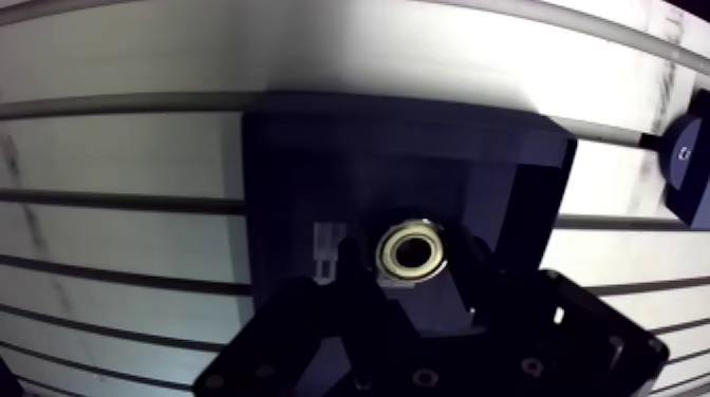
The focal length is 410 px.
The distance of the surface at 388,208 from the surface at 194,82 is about 0.099 metres.
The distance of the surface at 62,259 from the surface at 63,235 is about 0.018 metres.
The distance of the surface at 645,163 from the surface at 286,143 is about 0.186 metres.
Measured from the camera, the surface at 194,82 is 0.155 metres away.
